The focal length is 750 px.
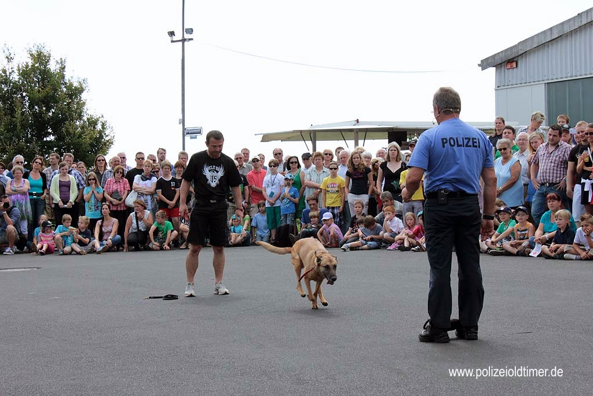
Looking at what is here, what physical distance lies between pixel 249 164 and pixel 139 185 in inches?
121

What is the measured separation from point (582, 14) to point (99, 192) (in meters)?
17.8

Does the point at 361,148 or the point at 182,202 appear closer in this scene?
the point at 182,202

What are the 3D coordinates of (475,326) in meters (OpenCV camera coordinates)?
(1.49, 1.07, 6.22)

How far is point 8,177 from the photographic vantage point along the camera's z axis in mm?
19391

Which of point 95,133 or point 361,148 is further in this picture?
point 95,133

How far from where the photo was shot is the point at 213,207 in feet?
31.8

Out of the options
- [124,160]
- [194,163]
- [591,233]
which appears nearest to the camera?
[194,163]

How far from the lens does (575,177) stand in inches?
516

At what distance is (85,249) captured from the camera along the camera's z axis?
18469mm

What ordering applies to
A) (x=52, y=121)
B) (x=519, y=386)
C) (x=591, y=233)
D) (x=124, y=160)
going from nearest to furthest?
1. (x=519, y=386)
2. (x=591, y=233)
3. (x=124, y=160)
4. (x=52, y=121)

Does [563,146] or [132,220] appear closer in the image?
[563,146]

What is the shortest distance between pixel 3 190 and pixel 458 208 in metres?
15.5

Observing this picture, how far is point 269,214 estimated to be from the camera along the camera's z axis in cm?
1911

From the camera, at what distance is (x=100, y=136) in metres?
42.6

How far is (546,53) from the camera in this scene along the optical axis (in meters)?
27.5

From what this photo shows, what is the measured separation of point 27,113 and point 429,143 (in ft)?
124

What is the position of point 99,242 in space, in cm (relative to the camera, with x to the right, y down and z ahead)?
(-489, 109, 1856)

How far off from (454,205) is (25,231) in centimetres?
1529

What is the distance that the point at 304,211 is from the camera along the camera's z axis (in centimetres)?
1812

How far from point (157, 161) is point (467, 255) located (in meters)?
15.6

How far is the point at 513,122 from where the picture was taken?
28.3 m

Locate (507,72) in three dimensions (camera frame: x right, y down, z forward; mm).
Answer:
(8146, -4840, 28969)
